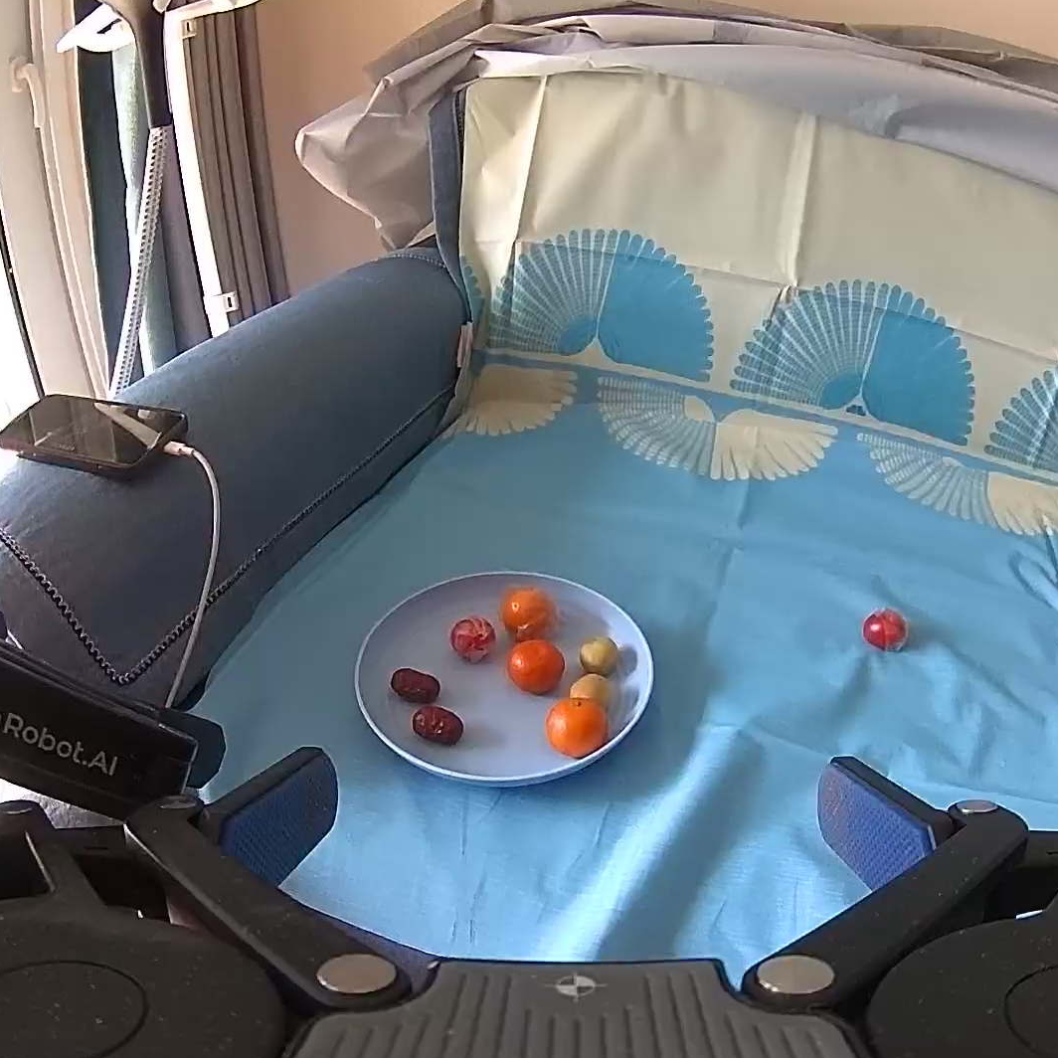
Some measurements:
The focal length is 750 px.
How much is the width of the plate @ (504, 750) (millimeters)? roughly 201 millimeters
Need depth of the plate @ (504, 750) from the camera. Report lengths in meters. roughly 0.465 meters
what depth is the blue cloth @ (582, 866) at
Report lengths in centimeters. roughly 40.5 centimeters
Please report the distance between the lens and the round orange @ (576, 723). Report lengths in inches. roughly 17.8 inches
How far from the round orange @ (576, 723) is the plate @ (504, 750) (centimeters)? roughly 5.2 centimeters
